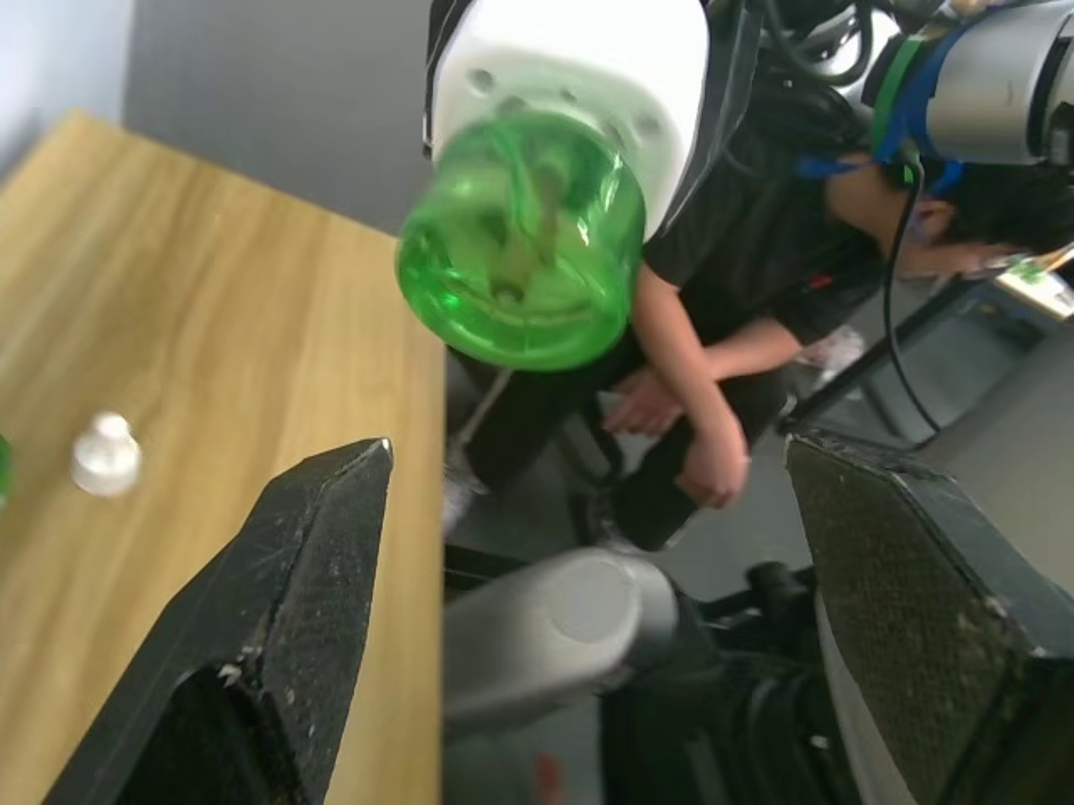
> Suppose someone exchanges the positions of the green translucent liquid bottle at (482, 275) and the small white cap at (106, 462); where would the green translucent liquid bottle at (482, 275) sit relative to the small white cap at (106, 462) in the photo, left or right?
left
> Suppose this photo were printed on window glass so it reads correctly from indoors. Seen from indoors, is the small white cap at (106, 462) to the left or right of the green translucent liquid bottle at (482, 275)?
left
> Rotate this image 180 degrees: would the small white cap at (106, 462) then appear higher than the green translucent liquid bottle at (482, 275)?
yes
